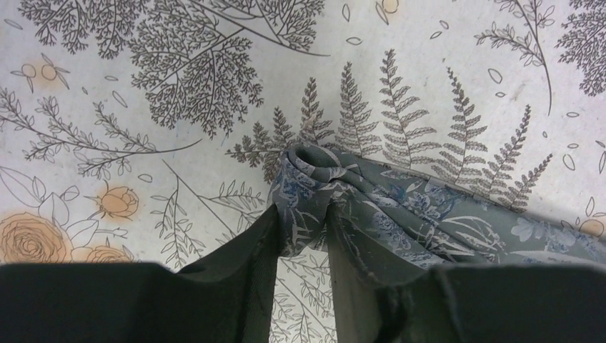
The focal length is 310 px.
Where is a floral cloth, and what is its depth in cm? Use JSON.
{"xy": [436, 226], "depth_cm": 15.3}
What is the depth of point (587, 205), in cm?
15.8
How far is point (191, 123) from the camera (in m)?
0.147
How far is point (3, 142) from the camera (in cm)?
14.9
